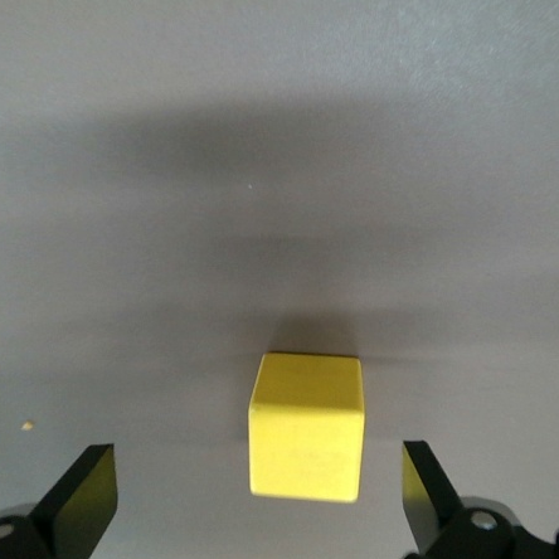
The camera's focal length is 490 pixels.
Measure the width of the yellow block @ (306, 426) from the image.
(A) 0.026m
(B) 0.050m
(B)
